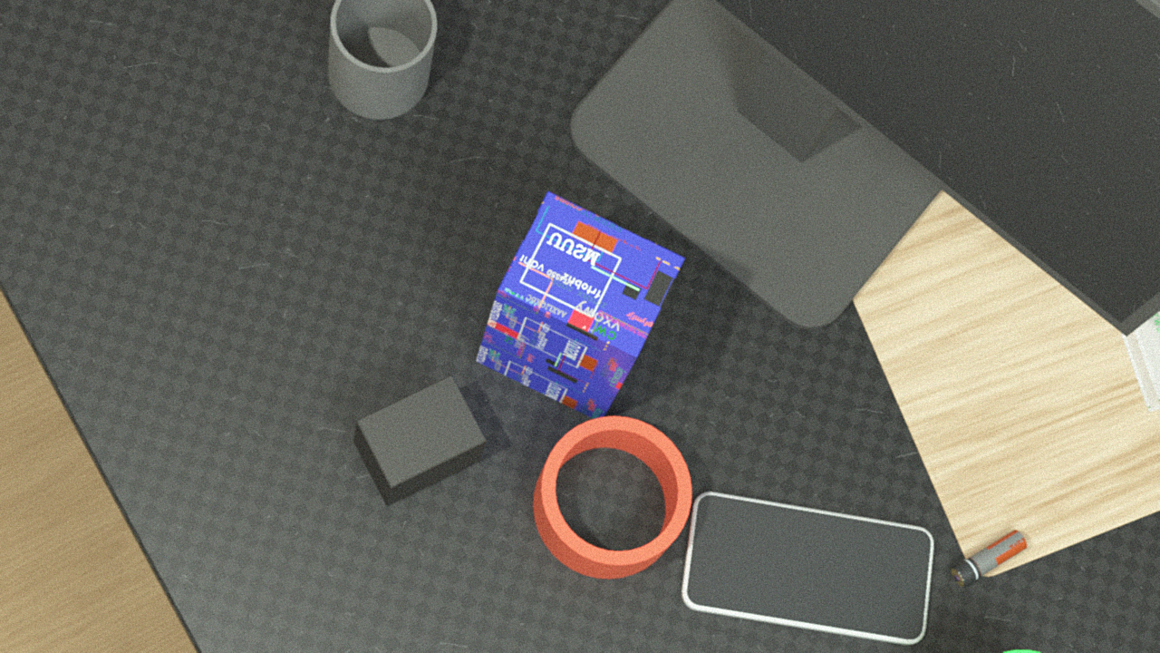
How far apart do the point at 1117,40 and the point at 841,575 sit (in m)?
0.440

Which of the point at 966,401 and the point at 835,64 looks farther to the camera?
the point at 966,401

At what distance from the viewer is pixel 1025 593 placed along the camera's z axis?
1487 millimetres

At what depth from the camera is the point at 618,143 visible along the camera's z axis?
152.6cm

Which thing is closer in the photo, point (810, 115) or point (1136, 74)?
point (1136, 74)

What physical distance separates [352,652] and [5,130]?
401mm

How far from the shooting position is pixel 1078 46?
118.8cm

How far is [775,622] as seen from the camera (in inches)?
57.37

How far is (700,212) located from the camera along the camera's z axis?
1.520 meters

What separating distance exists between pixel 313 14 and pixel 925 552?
53.0 centimetres

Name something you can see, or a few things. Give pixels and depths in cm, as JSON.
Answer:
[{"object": "battery", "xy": [989, 558], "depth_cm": 147.5}, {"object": "phone", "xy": [807, 569], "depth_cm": 146.5}]

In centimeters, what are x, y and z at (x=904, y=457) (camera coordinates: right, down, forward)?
(20.9, 8.4, 150.2)

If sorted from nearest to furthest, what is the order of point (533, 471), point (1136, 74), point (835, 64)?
point (1136, 74) < point (835, 64) < point (533, 471)

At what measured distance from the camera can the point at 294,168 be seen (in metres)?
1.505

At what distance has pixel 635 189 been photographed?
4.983 feet

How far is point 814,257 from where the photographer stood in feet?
4.991

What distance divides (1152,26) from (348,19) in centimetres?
56.7

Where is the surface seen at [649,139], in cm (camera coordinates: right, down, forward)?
(4.5, -12.3, 153.0)
